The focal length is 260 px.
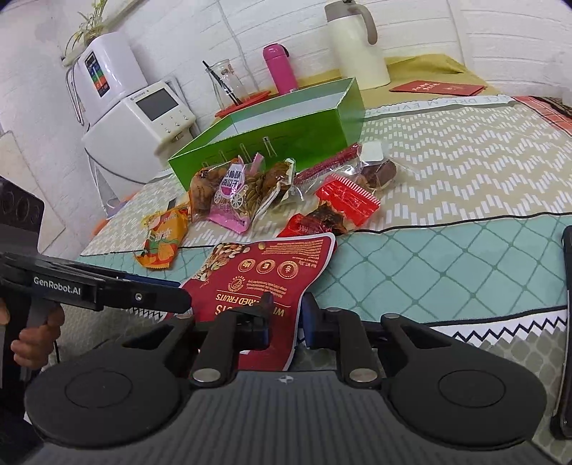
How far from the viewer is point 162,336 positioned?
7.8 centimetres

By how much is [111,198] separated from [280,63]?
959 mm

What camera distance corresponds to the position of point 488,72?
1.681 ft

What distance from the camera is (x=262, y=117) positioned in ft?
1.664

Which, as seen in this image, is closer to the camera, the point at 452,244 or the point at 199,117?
the point at 452,244

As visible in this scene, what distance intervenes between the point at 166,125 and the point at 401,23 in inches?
32.06

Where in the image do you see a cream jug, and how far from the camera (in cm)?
(357, 47), 53.4 cm

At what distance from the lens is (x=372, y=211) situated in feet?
0.650

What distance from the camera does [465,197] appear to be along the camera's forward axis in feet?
0.608

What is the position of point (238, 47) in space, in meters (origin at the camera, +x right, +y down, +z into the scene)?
(-0.159, -0.607, 0.714)

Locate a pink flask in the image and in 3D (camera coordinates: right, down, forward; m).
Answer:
[281,68], at (-0.017, -0.469, 0.660)

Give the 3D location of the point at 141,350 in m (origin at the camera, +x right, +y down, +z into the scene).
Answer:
(-0.041, 0.033, 0.061)

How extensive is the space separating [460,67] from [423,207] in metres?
0.673

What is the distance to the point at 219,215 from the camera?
30.2 cm

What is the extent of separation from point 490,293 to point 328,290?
105mm

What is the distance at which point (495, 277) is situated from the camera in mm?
125

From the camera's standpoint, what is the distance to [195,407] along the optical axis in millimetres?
43
